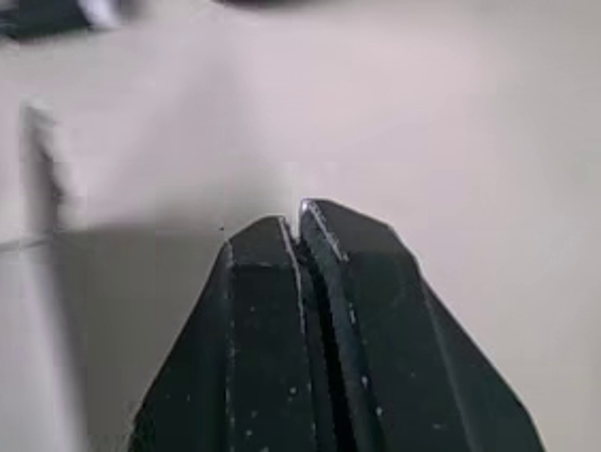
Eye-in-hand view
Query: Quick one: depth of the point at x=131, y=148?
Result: About 203 millimetres
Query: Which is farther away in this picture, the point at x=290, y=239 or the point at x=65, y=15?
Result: The point at x=65, y=15
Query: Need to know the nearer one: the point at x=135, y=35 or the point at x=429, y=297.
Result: The point at x=429, y=297
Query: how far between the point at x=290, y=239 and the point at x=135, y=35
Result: About 147 millimetres
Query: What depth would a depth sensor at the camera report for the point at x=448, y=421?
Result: About 65 millimetres
